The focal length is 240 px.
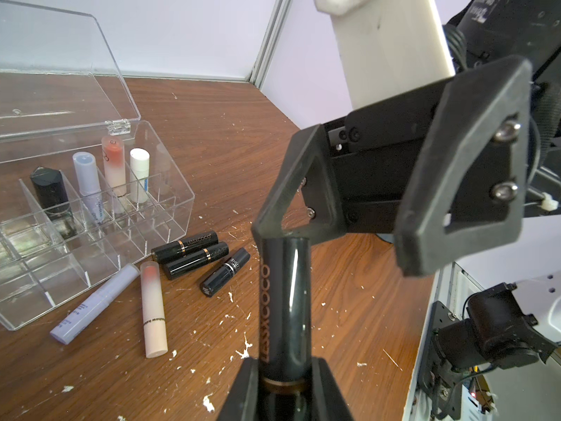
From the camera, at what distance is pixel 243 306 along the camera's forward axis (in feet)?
0.950

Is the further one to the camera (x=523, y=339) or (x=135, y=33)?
(x=135, y=33)

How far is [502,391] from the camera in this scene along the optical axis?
0.396 meters

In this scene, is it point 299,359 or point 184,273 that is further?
point 184,273

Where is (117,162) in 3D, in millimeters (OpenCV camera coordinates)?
(-177, -48, 263)

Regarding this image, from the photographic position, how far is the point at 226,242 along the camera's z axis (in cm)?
33.8

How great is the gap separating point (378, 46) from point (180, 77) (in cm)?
59.6

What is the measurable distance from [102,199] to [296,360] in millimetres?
297

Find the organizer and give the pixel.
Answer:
[54,292]

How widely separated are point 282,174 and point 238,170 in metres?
0.355

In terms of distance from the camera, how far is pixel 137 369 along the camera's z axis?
8.20 inches

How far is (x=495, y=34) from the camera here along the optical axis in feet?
0.475

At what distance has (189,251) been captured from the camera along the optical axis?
0.951ft

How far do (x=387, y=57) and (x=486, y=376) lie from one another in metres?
0.549

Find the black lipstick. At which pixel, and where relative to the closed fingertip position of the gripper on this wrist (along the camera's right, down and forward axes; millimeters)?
(285, 301), offset (1, -28, -12)

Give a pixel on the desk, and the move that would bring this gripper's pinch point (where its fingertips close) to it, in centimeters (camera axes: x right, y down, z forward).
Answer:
(345, 292), offset (10.7, 7.0, 29.2)

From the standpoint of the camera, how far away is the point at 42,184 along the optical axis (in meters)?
0.203

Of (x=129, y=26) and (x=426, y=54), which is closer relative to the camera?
(x=426, y=54)

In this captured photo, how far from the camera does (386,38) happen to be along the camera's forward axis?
0.382ft

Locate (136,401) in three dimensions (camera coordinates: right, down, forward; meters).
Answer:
(-0.125, 0.155, 0.194)
